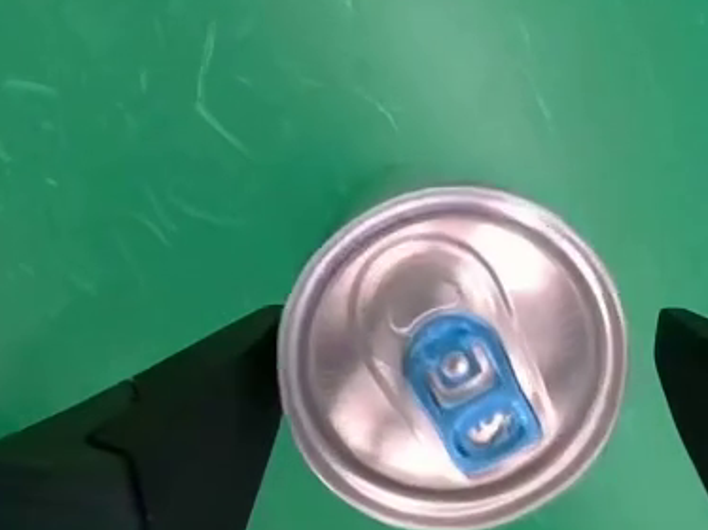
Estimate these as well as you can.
Figure out the distance from the fingertips to the silver can. About 1.0 inches straight-line.
